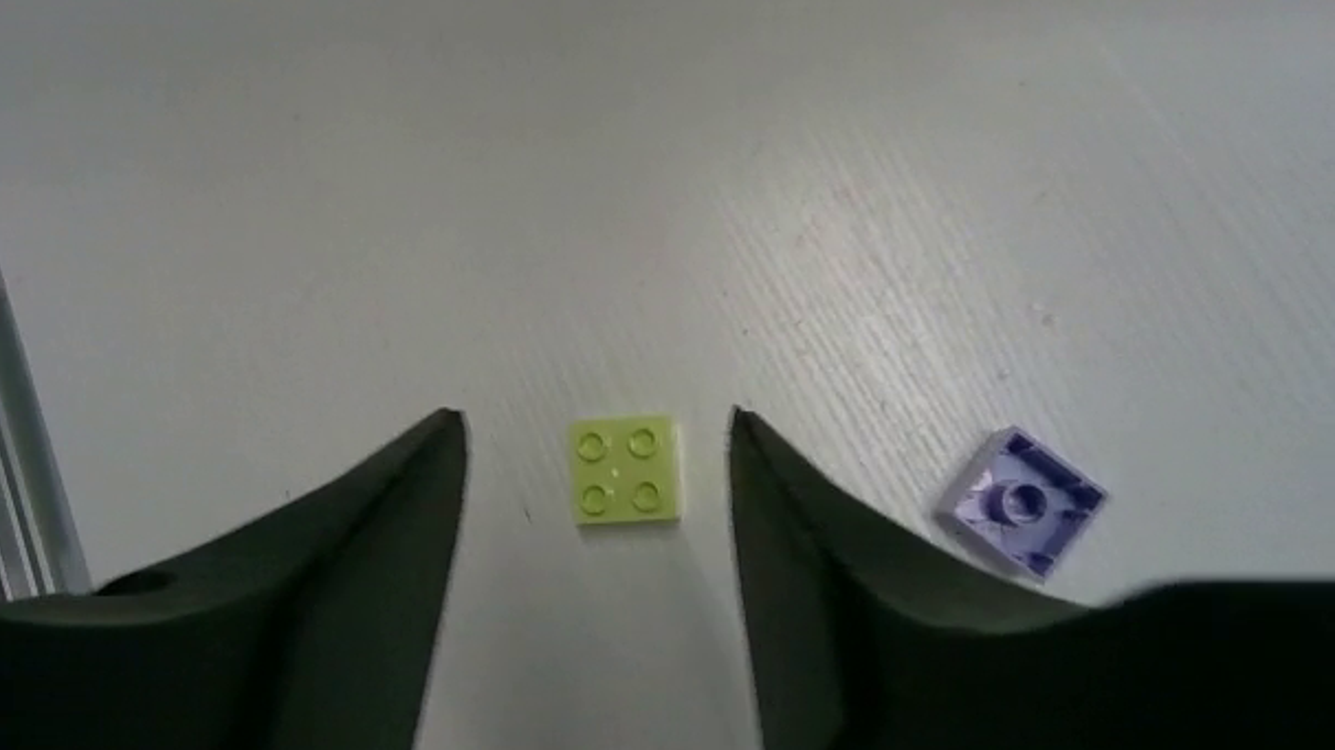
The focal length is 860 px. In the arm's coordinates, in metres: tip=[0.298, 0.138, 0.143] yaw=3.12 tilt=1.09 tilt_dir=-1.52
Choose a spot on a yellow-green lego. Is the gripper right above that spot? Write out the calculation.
Yellow-green lego: at (623, 456)
Spot straight below the gripper: (664, 466)
Gap right in the image ≈ -0.013 m
Gap up in the image ≈ 0.004 m
Image right, in the arm's axes = (cos(yaw), sin(yaw)) = (cos(3.12), sin(3.12)) = (-1.000, 0.022)
Image up, in the arm's axes = (-sin(yaw), cos(yaw)) = (-0.022, -1.000)
Move = gap right × image right + gap up × image up = -0.013 × (-1.000, 0.022) + 0.004 × (-0.022, -1.000) = (0.013, -0.004) m
New position = tip + move = (0.298, 0.138) + (0.013, -0.004) = (0.311, 0.134) m
Distance to move = √(0.013² + (-0.004)²) = 0.014 m
Lined up (within 0.02 m)? 0.014 < 0.02, so yes
